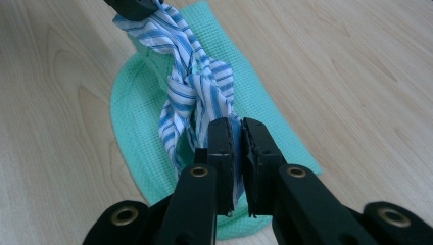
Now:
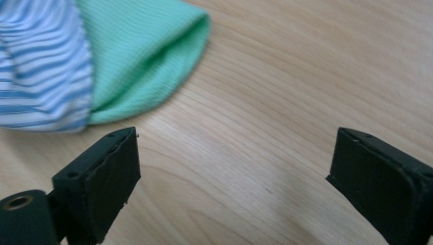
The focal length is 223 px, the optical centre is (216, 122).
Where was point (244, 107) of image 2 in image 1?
out of view
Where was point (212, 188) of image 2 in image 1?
out of view
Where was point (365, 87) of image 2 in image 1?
out of view
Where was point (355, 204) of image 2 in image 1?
on the gripper
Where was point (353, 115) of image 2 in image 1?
out of view
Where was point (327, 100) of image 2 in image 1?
out of view
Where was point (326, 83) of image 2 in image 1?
out of view
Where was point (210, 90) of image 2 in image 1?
out of view
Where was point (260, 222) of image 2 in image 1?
out of view
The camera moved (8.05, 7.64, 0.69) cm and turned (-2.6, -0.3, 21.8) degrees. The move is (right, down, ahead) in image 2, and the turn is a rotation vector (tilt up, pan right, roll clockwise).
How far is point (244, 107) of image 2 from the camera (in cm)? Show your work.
In image 1: out of view, so can't triangulate
Estimated depth ≈ 14.1 cm
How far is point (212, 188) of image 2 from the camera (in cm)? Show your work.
In image 1: out of view, so can't triangulate
Estimated depth ≈ 12.0 cm
